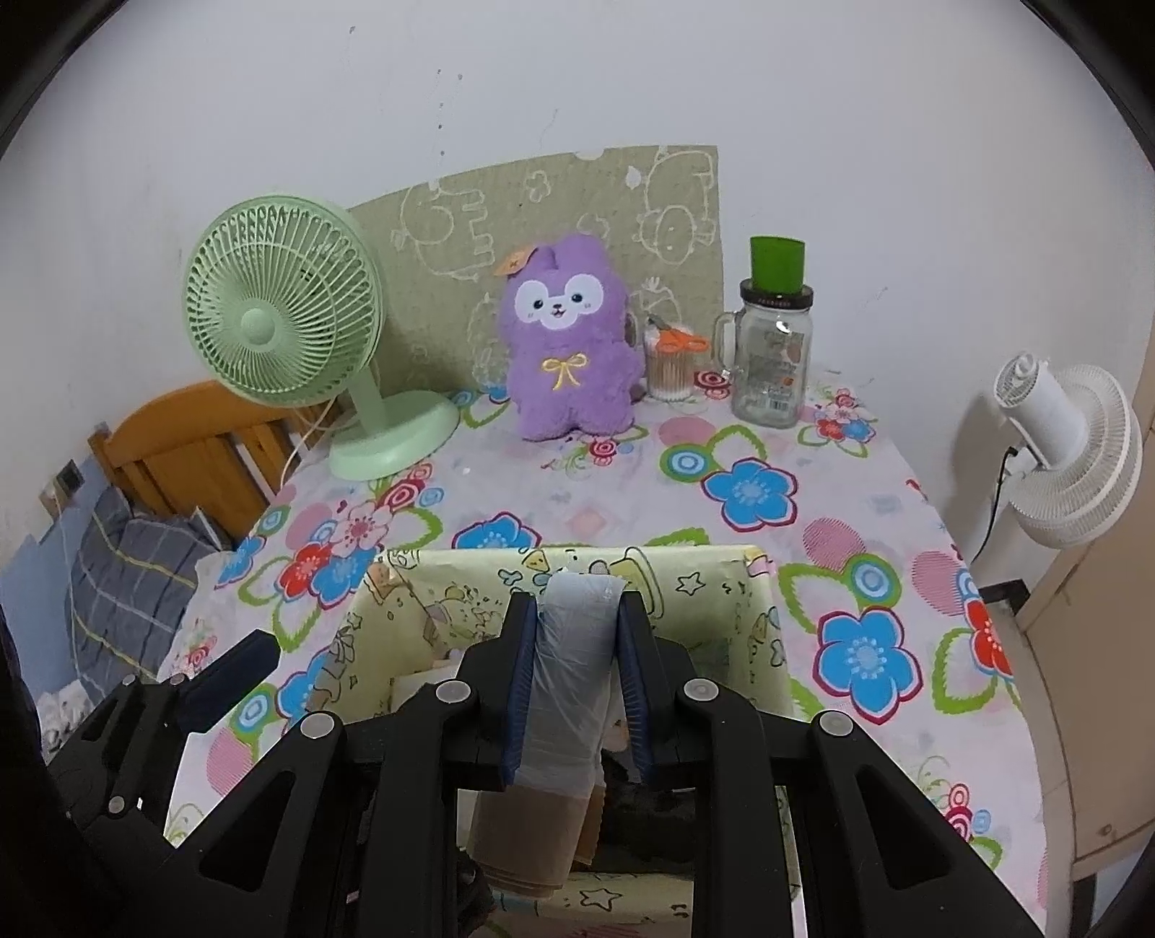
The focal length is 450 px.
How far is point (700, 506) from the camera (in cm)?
34.9
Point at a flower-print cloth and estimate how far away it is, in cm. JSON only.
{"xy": [888, 633], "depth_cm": 23.0}
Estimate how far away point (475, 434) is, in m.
0.486
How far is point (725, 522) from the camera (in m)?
0.331
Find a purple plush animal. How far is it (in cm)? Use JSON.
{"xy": [575, 369], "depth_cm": 41.1}
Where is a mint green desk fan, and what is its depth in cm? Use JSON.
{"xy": [282, 284], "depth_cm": 27.5}
